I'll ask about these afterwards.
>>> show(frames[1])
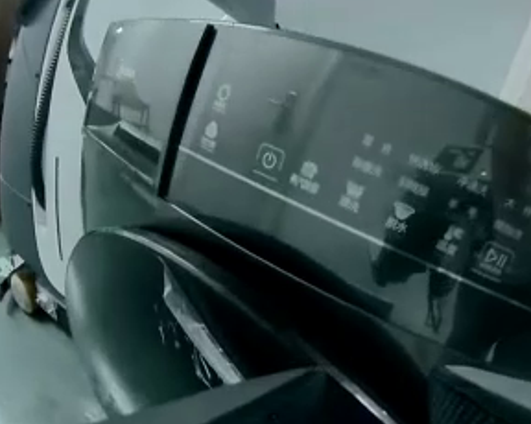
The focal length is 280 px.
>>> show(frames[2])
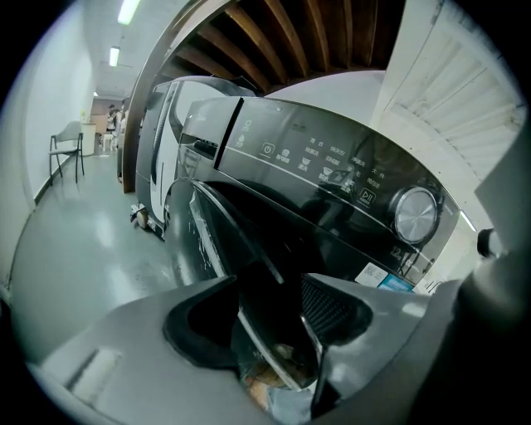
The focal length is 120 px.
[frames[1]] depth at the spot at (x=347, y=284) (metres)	0.142
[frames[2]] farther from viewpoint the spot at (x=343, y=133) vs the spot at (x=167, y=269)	spot at (x=167, y=269)
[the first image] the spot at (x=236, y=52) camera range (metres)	0.171
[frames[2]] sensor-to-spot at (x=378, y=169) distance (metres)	0.104
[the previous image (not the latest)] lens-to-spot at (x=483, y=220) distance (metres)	0.100
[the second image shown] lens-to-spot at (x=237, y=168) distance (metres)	0.180
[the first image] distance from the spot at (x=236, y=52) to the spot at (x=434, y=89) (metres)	0.121
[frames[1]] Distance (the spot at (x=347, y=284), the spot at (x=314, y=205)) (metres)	0.047
